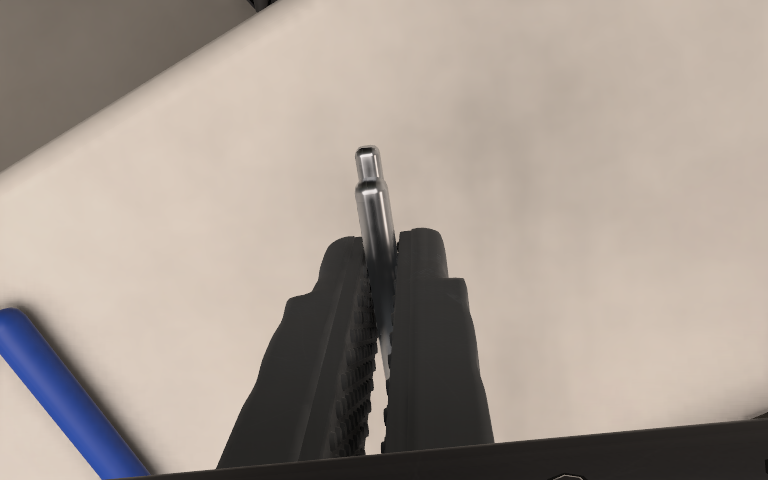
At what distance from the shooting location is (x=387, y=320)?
170 millimetres

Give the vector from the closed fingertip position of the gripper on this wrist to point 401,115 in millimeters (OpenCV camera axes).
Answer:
(5, -57, 75)

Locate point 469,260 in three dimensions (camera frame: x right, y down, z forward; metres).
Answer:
(0.035, 0.008, 0.280)

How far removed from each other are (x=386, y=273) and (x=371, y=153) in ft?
0.097

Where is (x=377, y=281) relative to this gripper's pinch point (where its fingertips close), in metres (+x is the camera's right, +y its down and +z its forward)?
(-0.003, 0.001, -0.018)

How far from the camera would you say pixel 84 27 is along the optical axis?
956 millimetres

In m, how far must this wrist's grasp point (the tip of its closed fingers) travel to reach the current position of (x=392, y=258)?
0.020

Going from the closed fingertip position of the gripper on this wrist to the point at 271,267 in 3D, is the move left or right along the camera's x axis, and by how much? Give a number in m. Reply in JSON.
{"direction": "left", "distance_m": 0.049}

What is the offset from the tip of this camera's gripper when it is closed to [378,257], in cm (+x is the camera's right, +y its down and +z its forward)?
(-0.3, -0.5, -2.1)

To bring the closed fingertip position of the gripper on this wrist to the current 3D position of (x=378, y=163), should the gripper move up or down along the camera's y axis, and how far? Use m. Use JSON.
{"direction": "up", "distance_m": 0.028}

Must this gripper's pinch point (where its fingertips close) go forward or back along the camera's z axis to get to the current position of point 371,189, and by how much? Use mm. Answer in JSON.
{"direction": "back", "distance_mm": 26}

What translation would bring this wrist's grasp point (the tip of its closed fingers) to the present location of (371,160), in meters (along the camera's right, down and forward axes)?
(-0.005, -0.028, -0.024)

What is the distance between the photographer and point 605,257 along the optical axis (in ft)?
0.907

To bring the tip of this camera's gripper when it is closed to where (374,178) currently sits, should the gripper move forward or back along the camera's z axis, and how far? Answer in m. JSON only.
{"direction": "back", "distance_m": 0.024}

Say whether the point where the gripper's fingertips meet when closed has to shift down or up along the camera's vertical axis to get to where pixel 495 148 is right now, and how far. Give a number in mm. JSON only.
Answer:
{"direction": "up", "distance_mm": 45}

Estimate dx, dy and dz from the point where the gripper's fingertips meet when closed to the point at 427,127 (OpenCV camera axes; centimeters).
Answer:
(1.5, -5.3, 7.7)

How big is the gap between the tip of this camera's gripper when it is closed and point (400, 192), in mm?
90

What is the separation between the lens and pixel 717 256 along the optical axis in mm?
274
